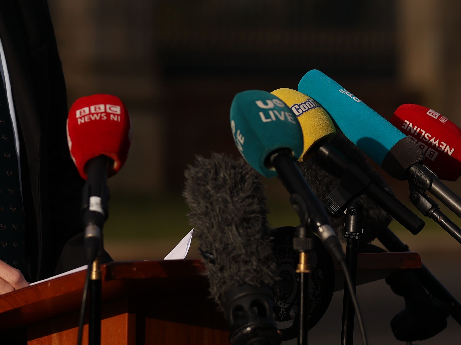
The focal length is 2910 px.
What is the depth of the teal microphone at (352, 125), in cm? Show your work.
Edge pixels: (304, 75), (410, 164)
Real span across the view ~ 26.9 cm
Span in the image = sqrt((410 - 304)**2 + (164 - 75)**2) = 138 px
Depth = focal length * real span / span in the image = 2910 * 26.9 / 138 = 567.2 cm
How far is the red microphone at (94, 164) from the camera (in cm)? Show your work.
Edge pixels: (90, 95), (89, 264)
Real span across the view ~ 30.1 cm
Span in the image = sqrt((90 - 89)**2 + (264 - 95)**2) = 169 px
Depth = focal length * real span / span in the image = 2910 * 30.1 / 169 = 518.3 cm
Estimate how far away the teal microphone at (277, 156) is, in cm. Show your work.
Edge pixels: (254, 89), (340, 262)
Real span across the view ~ 33.5 cm
Span in the image = sqrt((340 - 254)**2 + (262 - 89)**2) = 193 px
Depth = focal length * real span / span in the image = 2910 * 33.5 / 193 = 505.1 cm
